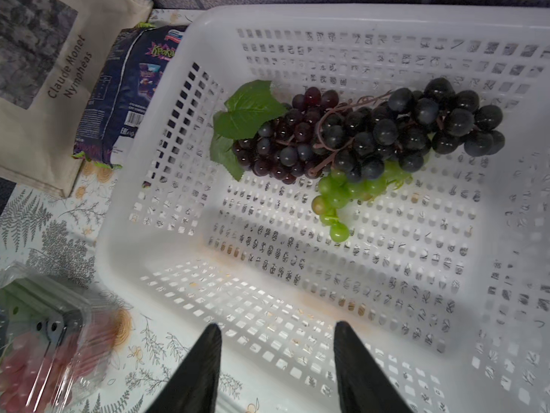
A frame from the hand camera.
Q: To push the green leaf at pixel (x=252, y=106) toward the dark blue snack packet at pixel (x=144, y=48), should I put my hand on the right or left side of the green leaf, as seen from the camera?
A: right
Q: With x increasing rightward in the image, would sorting the list [the green leaf, the dark blue snack packet at pixel (x=144, y=48)] by ascending x leave it unchanged?
A: no
Q: Would the container at pixel (x=476, y=278) be cut away before the middle if you cropped the photo bit by bit from its right side?
A: yes
